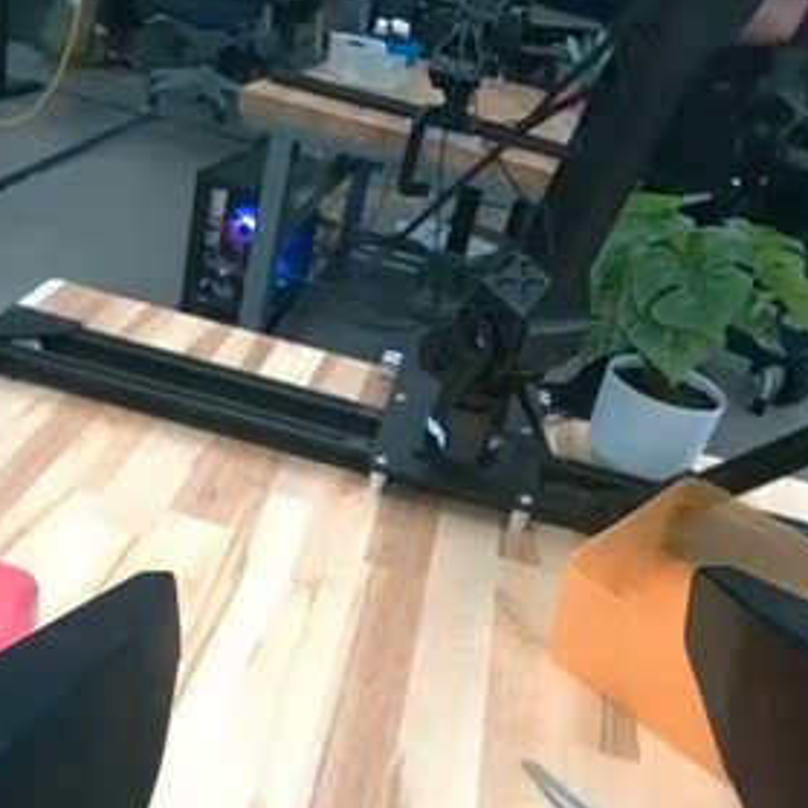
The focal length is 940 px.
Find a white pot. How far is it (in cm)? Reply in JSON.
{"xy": [653, 432], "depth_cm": 72.9}
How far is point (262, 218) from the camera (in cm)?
202.7
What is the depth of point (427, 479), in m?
0.681
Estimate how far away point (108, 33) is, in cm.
463.5
